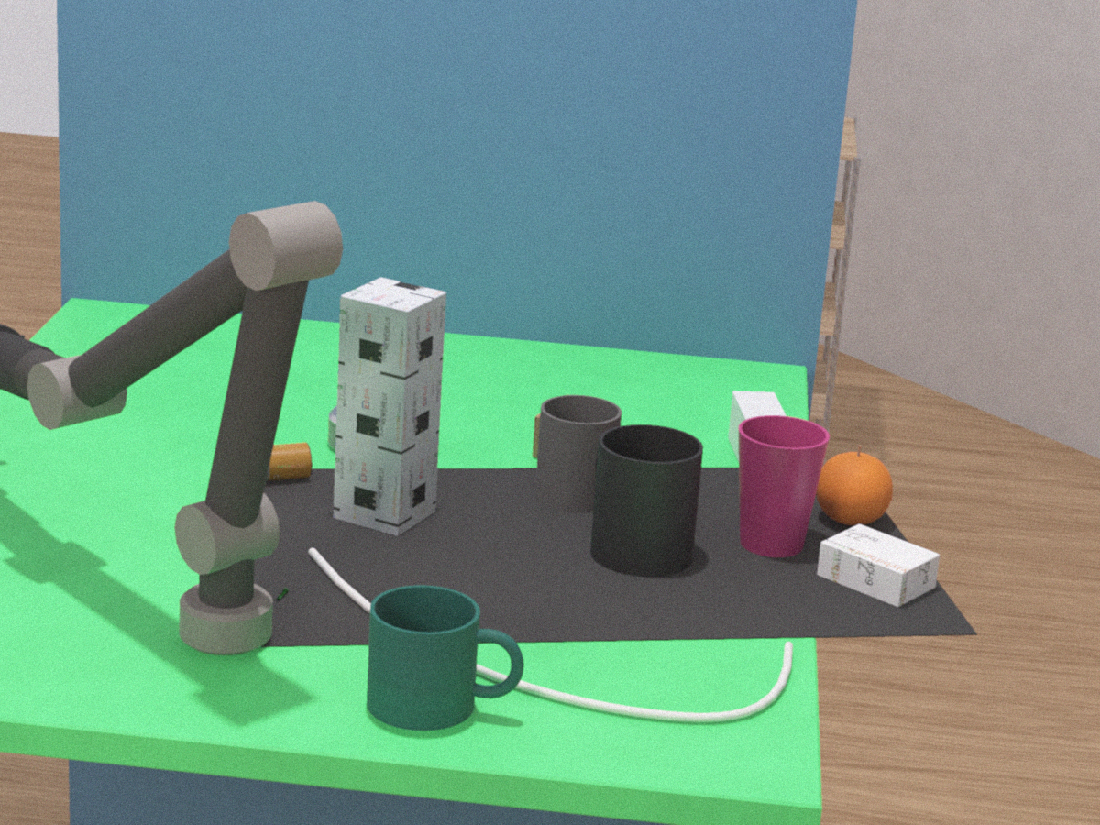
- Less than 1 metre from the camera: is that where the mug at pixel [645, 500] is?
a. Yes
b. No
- b
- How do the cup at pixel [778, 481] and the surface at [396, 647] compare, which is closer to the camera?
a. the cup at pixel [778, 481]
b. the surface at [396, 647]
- b
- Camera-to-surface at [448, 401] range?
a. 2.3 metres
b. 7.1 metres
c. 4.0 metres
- a
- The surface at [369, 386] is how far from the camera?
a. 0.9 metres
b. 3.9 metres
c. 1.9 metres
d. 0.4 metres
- c
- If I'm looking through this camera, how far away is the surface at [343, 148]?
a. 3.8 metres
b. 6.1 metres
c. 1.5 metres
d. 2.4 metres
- d
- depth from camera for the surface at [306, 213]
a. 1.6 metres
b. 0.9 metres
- a
